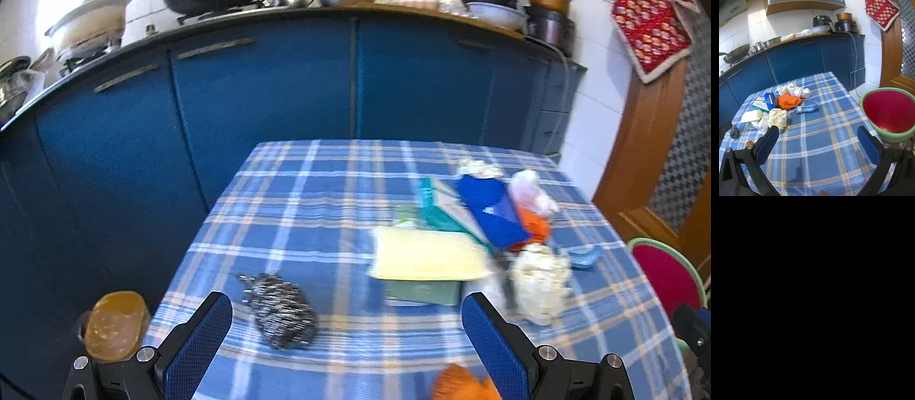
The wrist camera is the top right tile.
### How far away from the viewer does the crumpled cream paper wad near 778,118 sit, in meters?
roughly 0.222 m

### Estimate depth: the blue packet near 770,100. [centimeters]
roughly 26.3 cm

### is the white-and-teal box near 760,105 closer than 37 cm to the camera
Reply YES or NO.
YES

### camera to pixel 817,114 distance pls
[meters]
roughly 0.257 m

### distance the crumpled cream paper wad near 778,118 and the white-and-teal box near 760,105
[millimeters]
roughly 110 mm

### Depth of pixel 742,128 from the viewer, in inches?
roughly 10.2 in

